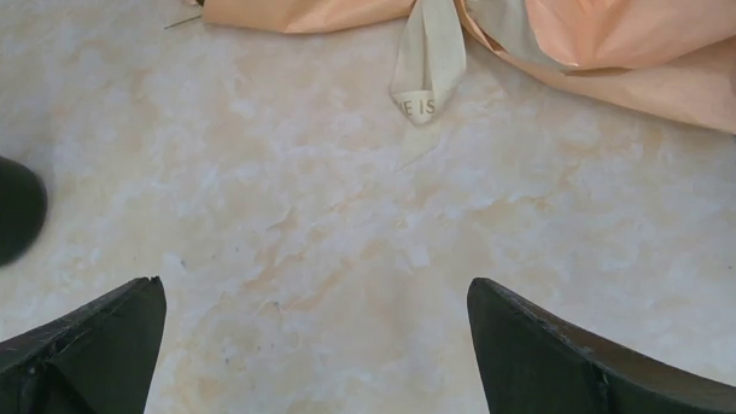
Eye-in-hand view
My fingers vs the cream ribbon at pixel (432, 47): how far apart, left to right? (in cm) It comes to 7.8 cm right.
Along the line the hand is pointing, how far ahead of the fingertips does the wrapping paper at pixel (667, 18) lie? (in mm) Estimated 200 mm.
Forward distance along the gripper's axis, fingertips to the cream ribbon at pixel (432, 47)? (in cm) It's 23.8 cm.
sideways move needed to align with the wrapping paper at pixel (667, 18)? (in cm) Approximately 20.5 cm right.
